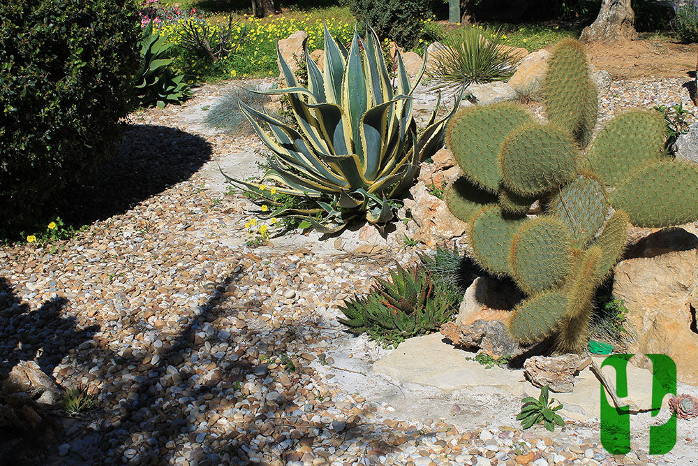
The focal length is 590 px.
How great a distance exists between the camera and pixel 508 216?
3.34m

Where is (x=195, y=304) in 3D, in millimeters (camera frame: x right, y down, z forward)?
(-1102, 517, 4262)

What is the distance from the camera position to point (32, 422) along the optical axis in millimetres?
2877

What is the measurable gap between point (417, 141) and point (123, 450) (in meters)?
3.28

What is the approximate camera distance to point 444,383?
3.32 metres

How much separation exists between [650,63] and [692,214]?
596cm

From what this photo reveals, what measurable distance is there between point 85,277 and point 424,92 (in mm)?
4723

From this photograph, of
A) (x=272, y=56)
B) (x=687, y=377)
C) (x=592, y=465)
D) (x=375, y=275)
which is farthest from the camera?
(x=272, y=56)

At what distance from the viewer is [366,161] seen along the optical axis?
16.8ft

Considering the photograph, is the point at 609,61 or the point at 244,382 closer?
the point at 244,382

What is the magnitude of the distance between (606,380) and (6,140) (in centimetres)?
458

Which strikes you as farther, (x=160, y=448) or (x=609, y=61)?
(x=609, y=61)

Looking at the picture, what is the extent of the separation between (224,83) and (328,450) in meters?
8.00

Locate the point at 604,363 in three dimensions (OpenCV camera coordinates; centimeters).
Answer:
(141, 72, 327)

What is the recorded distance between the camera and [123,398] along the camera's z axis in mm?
3312

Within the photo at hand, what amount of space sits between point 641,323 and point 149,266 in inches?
143

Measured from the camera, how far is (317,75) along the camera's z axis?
5238mm

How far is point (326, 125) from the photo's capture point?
5070 mm

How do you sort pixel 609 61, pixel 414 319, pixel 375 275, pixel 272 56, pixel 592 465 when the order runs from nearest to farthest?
pixel 592 465 < pixel 414 319 < pixel 375 275 < pixel 609 61 < pixel 272 56

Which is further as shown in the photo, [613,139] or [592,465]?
[613,139]

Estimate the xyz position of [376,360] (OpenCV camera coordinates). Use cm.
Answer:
(17, 78, 363)

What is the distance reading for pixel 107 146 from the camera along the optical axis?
221 inches

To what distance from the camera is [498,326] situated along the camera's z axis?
3432 millimetres
